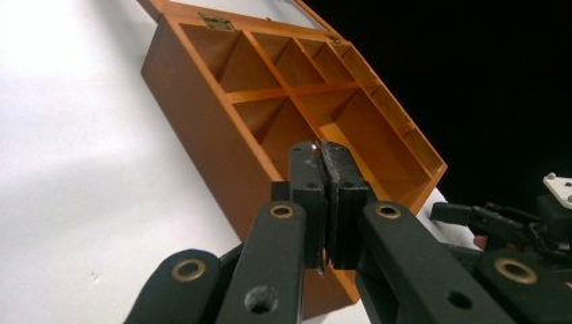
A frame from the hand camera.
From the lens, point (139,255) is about 14.5 centimetres away.
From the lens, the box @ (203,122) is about 17.8 centimetres away.
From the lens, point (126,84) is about 19.8 centimetres away.
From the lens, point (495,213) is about 33.0 centimetres away.
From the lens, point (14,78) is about 15.7 centimetres away.
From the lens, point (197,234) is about 16.9 centimetres away.
